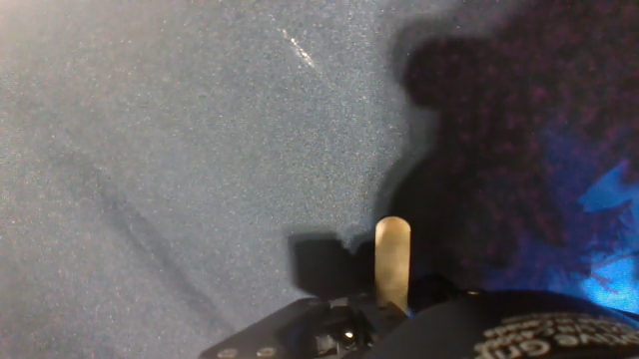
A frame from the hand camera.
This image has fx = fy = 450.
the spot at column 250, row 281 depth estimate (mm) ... 216
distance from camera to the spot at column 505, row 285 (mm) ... 209
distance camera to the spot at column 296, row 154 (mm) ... 197
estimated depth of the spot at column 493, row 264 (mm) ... 206
